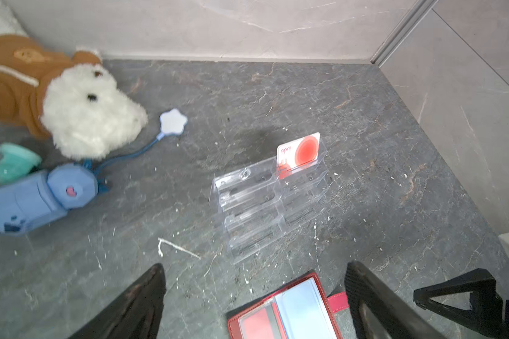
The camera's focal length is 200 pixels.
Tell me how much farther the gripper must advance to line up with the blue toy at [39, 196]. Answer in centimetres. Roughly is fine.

14 cm

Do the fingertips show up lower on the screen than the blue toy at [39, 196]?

Yes

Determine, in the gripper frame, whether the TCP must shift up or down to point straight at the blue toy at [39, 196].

Down

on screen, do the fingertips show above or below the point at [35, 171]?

Below

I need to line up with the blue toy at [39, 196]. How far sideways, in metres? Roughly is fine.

Left by 0.26 m

